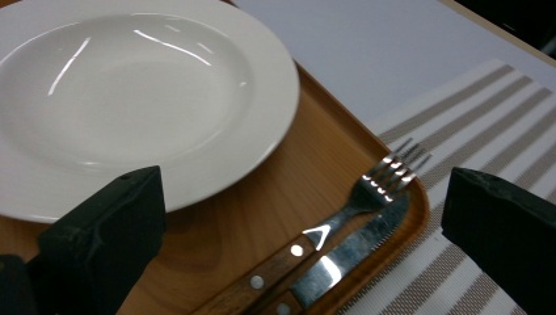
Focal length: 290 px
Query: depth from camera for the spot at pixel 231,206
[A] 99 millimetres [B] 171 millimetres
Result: B
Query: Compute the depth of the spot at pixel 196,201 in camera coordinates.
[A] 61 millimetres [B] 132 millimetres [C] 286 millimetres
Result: B
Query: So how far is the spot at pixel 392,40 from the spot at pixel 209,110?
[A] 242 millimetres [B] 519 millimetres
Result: A
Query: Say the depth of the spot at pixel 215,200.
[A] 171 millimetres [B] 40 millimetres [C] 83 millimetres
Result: A
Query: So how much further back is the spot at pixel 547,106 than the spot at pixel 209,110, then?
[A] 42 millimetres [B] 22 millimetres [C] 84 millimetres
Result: C
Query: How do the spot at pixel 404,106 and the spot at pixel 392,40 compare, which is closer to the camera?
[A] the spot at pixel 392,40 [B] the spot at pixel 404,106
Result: B
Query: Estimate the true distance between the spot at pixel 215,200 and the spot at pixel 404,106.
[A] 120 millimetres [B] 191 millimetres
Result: B
